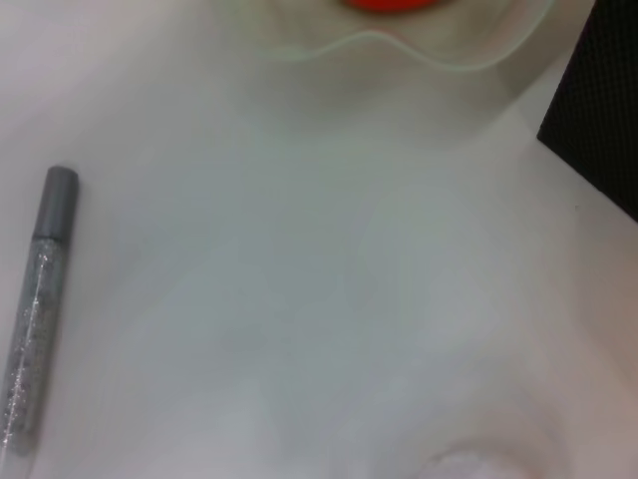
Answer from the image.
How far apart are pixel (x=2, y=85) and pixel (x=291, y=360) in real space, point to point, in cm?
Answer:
~19.7 cm
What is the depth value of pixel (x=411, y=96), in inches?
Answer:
Close to 10.5 in.
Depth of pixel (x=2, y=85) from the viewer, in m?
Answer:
0.295 m or so.
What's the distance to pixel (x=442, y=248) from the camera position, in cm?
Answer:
Maybe 24.3 cm.
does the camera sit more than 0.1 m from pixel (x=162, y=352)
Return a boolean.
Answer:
True
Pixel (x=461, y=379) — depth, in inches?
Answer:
Maybe 8.9 in.
